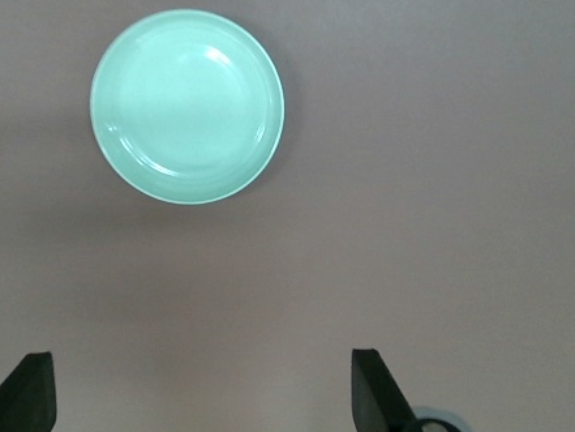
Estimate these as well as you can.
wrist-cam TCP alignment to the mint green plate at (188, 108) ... left 4 cm, up 9 cm
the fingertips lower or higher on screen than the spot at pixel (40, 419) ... higher
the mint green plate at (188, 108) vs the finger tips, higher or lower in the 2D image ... higher
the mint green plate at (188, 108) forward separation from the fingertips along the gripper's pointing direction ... 39 cm
